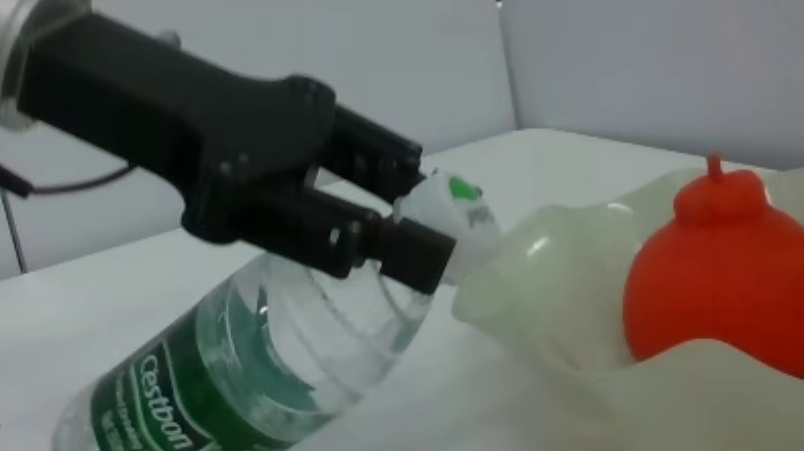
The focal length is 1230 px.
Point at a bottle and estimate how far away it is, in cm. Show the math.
Position in the image: (284, 347)
Edge pixels: (185, 315), (284, 448)
Size in pixels = sqrt((284 - 185)^2 + (448 - 315)^2) = 166 px
Physical size ≈ 5.5 cm
Depth = focal length * physical size / size in pixels = 1230 * 5.5 / 166 = 40.8 cm
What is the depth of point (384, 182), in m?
0.390
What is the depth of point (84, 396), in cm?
46.2
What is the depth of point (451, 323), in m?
0.605
